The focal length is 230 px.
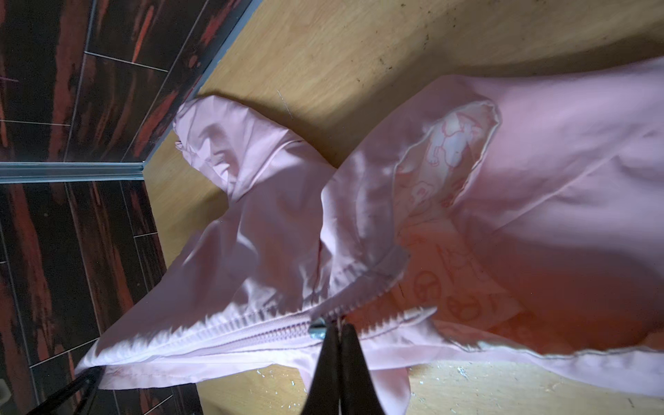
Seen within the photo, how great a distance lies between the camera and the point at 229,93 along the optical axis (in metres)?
0.406

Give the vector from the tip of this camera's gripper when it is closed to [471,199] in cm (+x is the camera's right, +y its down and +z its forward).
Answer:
(11.4, -5.5, 10.3)

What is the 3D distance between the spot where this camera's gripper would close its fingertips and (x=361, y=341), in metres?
0.024

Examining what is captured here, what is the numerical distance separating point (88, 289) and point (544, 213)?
0.951m

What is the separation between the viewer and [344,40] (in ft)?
0.877

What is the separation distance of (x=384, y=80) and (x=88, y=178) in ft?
2.863

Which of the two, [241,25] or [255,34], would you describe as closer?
[255,34]

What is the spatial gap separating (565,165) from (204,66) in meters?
0.551

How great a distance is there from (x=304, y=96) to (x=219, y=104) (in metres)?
0.177

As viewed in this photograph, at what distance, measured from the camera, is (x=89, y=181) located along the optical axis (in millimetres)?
671

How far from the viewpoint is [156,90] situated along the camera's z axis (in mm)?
473

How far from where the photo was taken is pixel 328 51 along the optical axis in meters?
0.282

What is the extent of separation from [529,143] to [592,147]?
3.3 centimetres

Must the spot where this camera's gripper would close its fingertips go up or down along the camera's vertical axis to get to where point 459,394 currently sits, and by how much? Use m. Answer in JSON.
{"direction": "down", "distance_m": 0.136}

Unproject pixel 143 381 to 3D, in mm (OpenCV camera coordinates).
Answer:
(-299, 252, 355)

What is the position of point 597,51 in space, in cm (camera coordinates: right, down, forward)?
(17.8, -10.0, 16.0)

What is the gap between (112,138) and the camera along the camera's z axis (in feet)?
1.895

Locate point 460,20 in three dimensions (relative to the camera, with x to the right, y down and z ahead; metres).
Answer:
(0.106, -0.151, 0.202)

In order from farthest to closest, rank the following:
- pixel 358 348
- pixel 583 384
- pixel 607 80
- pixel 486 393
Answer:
1. pixel 486 393
2. pixel 583 384
3. pixel 607 80
4. pixel 358 348

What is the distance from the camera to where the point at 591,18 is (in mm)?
160

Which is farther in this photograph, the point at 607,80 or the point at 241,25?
the point at 241,25

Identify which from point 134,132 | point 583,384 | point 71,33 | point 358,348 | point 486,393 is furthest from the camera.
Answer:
point 134,132

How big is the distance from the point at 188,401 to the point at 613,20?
42.69 inches

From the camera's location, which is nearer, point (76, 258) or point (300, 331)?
point (300, 331)

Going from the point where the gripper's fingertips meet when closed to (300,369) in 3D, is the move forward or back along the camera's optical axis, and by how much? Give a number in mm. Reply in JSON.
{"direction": "back", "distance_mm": 26}

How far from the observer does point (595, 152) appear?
15.6cm

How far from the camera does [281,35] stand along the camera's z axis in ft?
1.052
